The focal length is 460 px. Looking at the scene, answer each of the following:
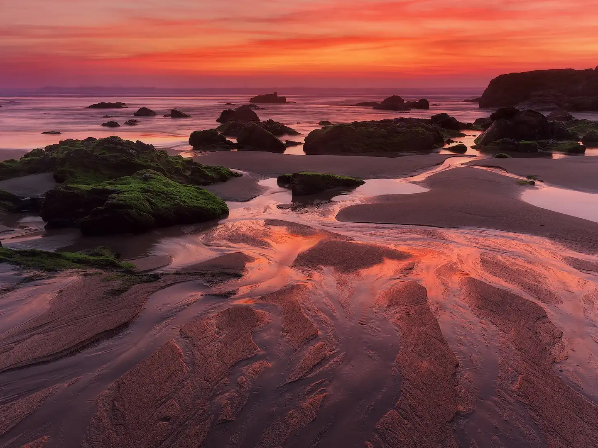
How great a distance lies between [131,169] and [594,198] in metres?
10.6

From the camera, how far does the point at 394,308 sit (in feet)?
14.5

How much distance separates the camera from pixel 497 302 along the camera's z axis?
4566mm

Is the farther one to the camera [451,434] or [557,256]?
[557,256]

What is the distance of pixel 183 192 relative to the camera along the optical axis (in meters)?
8.78

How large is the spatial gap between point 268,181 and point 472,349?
30.7ft

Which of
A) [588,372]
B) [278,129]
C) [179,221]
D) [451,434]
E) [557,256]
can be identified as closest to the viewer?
[451,434]

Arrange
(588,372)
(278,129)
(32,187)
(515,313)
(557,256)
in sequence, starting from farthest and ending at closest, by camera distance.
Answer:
(278,129) → (32,187) → (557,256) → (515,313) → (588,372)

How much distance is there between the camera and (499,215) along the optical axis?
26.1 feet

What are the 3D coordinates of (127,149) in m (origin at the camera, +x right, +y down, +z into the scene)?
(-4.25, -1.84, 11.40)

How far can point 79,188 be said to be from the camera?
321 inches

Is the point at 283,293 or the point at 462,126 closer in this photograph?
the point at 283,293

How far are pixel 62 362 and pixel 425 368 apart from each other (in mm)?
2688

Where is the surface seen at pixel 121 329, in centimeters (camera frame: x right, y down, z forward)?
(-152, 90, 394)

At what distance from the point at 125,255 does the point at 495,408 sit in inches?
195

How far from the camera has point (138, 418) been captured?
2836 mm

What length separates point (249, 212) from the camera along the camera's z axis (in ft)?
29.3

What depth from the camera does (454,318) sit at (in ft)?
13.9

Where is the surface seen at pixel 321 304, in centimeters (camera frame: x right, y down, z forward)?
(22, 80, 454)

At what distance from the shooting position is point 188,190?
30.0 feet

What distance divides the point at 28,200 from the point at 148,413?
7754mm

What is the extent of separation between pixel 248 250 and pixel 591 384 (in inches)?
169

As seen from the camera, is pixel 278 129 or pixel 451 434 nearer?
pixel 451 434
